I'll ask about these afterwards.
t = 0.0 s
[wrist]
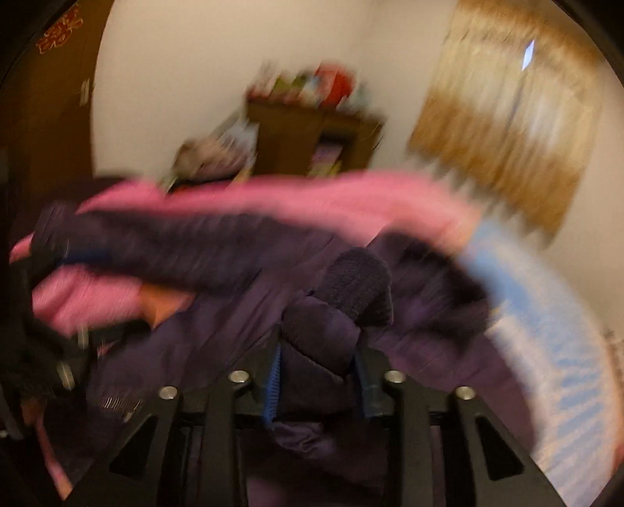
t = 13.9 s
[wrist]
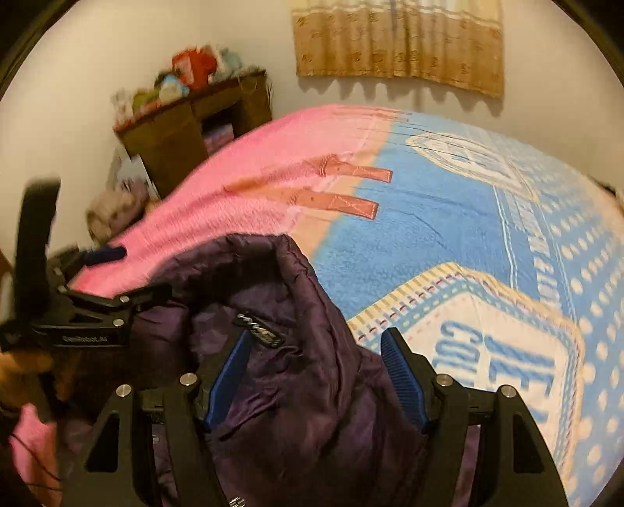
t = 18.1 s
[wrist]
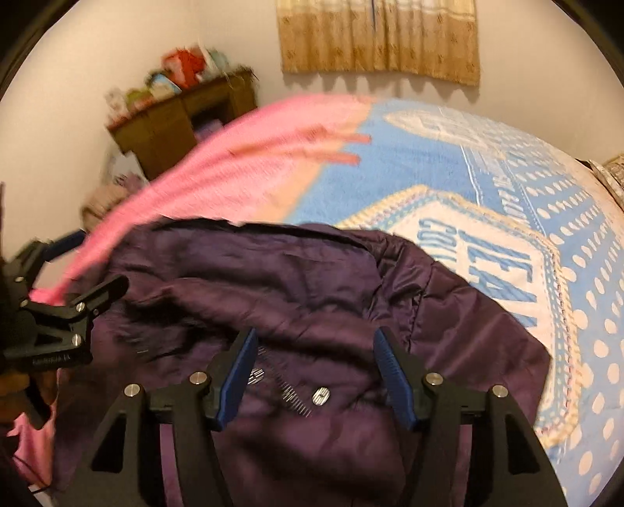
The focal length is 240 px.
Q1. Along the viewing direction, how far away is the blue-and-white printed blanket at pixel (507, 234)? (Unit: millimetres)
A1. Roughly 229 mm from the viewpoint.

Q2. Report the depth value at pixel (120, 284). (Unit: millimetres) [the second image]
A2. Roughly 285 mm from the viewpoint.

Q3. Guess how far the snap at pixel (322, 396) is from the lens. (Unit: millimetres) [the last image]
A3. Around 129 mm.

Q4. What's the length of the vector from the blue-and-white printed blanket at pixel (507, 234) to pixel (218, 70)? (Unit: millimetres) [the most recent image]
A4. That's roughly 2004 mm.

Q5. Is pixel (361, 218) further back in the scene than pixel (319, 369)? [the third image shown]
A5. yep

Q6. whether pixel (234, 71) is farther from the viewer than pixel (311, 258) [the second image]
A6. yep

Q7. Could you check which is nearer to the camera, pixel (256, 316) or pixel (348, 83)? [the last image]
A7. Pixel (256, 316) is the nearer one.

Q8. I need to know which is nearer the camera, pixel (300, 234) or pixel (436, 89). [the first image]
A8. Should be pixel (300, 234).

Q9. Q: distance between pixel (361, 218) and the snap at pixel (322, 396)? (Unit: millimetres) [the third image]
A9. Around 199 mm, point to point.

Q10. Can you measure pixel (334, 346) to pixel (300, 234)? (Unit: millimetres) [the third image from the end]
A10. Around 248 mm.

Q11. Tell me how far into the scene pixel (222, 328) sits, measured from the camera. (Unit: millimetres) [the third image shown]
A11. About 152 mm from the camera.

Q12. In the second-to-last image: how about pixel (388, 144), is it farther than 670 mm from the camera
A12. nope

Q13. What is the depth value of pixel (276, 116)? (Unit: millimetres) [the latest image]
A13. The depth is 606 mm.

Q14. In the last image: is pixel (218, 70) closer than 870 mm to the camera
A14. nope

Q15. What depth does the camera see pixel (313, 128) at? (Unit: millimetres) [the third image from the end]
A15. It's 1374 mm away.

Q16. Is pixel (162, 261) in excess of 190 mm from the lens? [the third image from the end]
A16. yep

